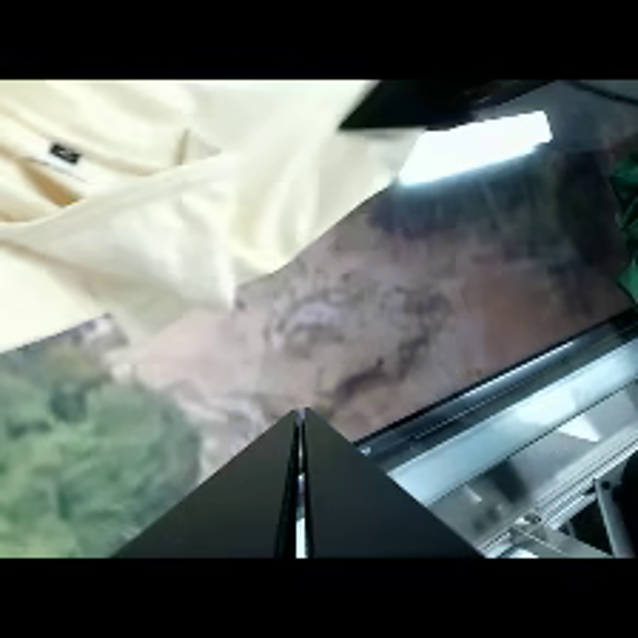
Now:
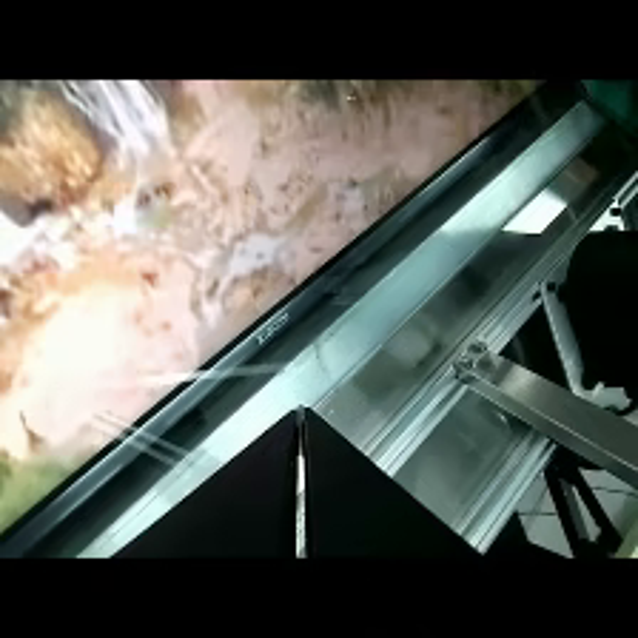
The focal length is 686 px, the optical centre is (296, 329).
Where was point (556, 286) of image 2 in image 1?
[611, 486]
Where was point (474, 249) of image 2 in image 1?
[532, 436]
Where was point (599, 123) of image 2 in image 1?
out of view
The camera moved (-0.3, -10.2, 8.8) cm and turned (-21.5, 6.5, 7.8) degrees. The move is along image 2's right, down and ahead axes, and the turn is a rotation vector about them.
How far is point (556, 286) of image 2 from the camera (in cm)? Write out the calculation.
In image 1: (611, 486)
Lens distortion: small
Without the rotation = (611, 486) rotated by (21.5, -6.5, -7.8) degrees = (520, 187)
Parallax in y = 187 - 286 = -99 px
Pixels from centre = 187 - 329 = -142 px
Depth = (focal length * move down - pixels from centre * move ahead) / parallax = (686 * (-10.2) - (-142) * 8.8) / (-99) = (-6997.2 - (-1249.6)) / (-99) = -5747.6 / (-99) = 58.1 cm
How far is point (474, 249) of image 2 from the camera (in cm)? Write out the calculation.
In image 1: (532, 436)
Lens distortion: small
Without the rotation = (532, 436) rotated by (21.5, -6.5, -7.8) degrees = (446, 149)
Parallax in y = 149 - 249 = -100 px
Pixels from centre = 149 - 329 = -180 px
Depth = (focal length * move down - pixels from centre * move ahead) / parallax = (686 * (-10.2) - (-180) * 8.8) / (-100) = (-6997.2 - (-1584)) / (-100) = -5413.2 / (-100) = 54.1 cm
